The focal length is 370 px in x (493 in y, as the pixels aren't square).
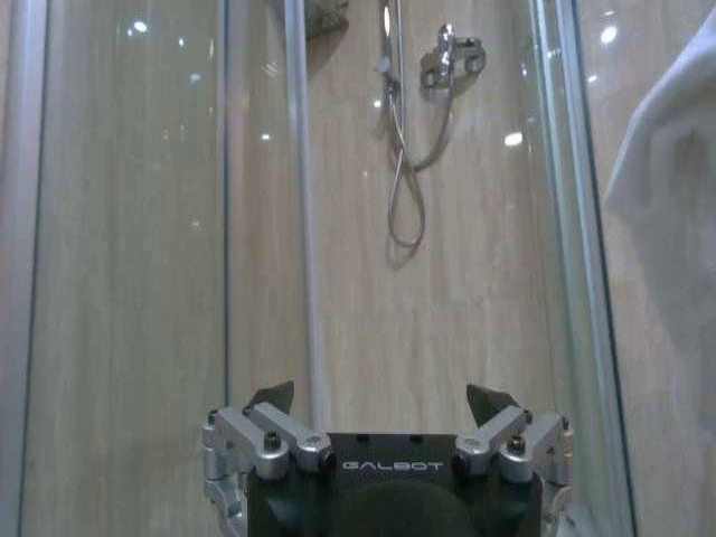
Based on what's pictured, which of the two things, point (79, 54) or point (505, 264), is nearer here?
point (79, 54)

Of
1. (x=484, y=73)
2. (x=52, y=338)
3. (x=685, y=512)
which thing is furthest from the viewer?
(x=484, y=73)

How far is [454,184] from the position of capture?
43.48 inches

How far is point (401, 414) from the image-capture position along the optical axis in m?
1.07

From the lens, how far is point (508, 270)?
1026 millimetres

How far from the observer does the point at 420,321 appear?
3.568ft

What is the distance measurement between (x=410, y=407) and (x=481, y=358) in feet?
0.75

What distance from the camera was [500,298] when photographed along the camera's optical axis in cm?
102.3

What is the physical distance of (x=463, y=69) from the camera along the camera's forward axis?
1125mm

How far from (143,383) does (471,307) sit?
31.79 inches

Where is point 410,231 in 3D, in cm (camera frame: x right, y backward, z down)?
(15.2, -113.1, -10.2)

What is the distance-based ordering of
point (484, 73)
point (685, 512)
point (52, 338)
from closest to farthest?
point (52, 338) < point (685, 512) < point (484, 73)

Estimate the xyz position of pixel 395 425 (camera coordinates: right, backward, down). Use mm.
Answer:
(102, -1077, 331)

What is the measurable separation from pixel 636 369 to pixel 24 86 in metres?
1.28

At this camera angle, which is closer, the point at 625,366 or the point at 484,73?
the point at 625,366

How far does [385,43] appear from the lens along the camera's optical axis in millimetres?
1186

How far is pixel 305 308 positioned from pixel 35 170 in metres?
0.44

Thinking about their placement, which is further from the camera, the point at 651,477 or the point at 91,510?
the point at 651,477

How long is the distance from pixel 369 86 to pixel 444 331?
2.141 ft

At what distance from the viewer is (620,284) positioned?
0.93 meters

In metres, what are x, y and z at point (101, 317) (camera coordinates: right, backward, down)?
(-0.418, -0.589, 0.050)

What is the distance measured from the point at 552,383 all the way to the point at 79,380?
3.332 ft

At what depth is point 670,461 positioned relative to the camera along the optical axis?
0.85 m
